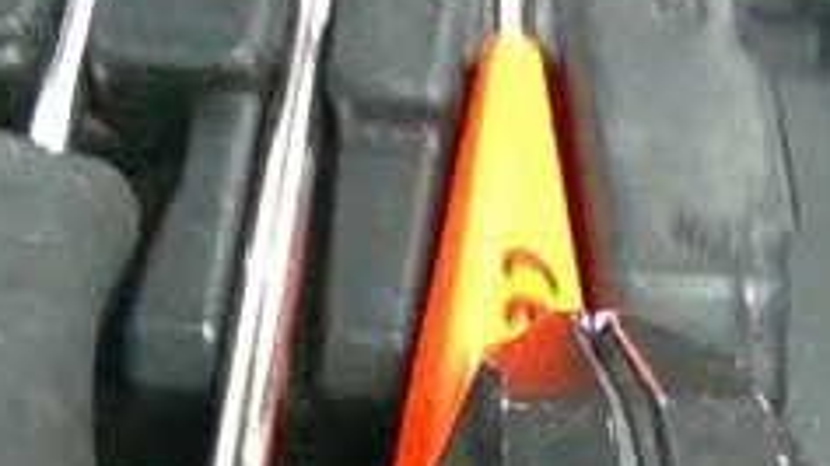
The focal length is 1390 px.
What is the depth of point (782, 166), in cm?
12.4
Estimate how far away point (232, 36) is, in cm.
12.8
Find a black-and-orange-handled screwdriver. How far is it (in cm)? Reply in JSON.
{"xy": [502, 278], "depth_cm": 11.2}
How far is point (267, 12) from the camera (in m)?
0.131
